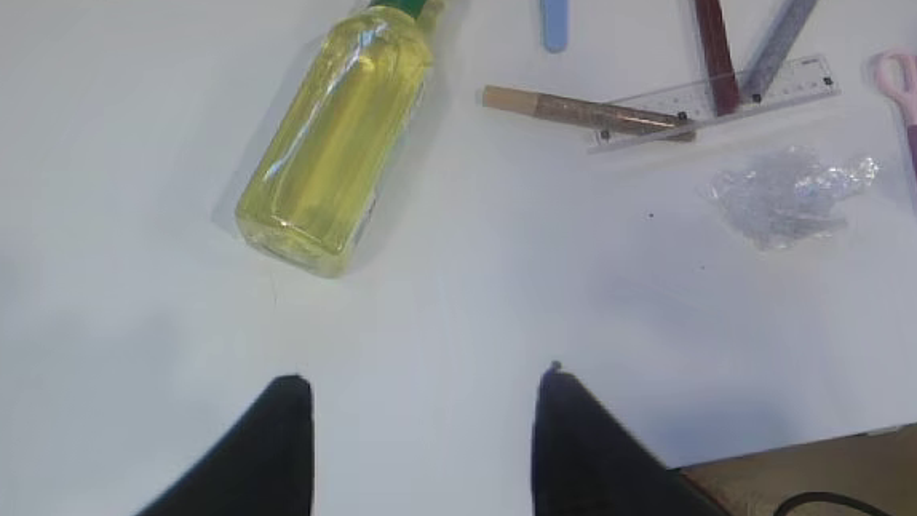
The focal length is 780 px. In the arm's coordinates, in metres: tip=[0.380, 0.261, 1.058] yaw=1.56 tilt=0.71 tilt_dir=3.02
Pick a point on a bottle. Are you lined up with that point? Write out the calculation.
Bottle: pixel (305, 203)
Spot straight below the gripper: (361, 476)
Offset right in the image ≈ -0.032 m
Offset up in the image ≈ 0.126 m
Image right, in the arm's axes = (cos(yaw), sin(yaw)) = (cos(1.56), sin(1.56)) = (0.011, 1.000)
Image up, in the arm's axes = (-sin(yaw), cos(yaw)) = (-1.000, 0.011)
Move = offset right * image right + offset up * image up = -0.032 * (0.011, 1.000) + 0.126 * (-1.000, 0.011) = (-0.126, -0.031) m
New position = tip + move = (0.380, 0.261) + (-0.126, -0.031) = (0.254, 0.230) m
Length of the move = sqrt((-0.126)^2 + (-0.031)^2) = 0.130 m
Lined up (within 0.02 m)? 0.130 >= 0.02, so no
